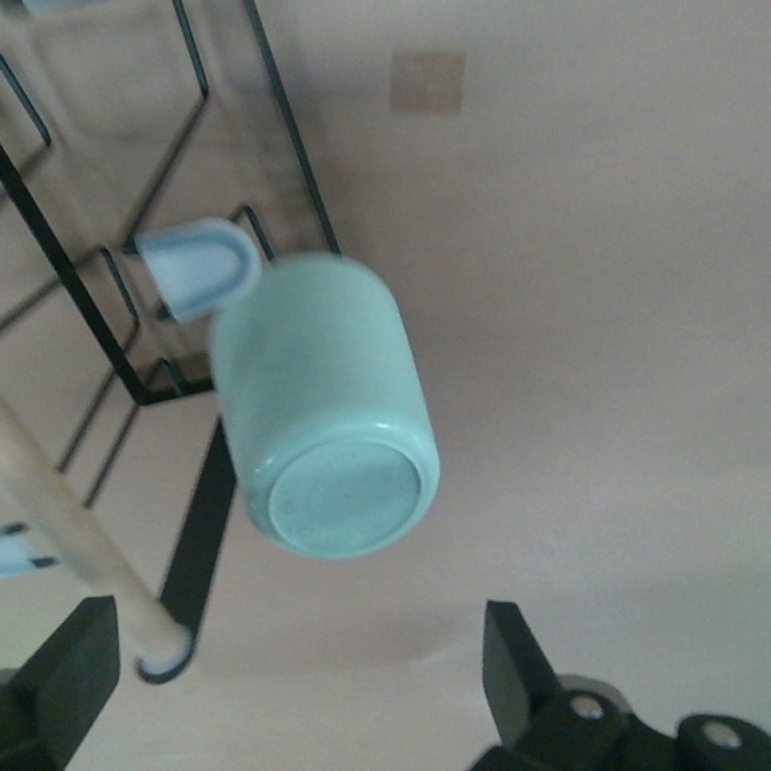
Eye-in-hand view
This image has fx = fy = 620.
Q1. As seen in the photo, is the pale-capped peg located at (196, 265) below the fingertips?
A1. No.

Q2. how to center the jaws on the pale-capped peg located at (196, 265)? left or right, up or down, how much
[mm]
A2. Left: 24 millimeters, up: 90 millimeters.

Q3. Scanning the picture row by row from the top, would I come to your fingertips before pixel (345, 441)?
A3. No.

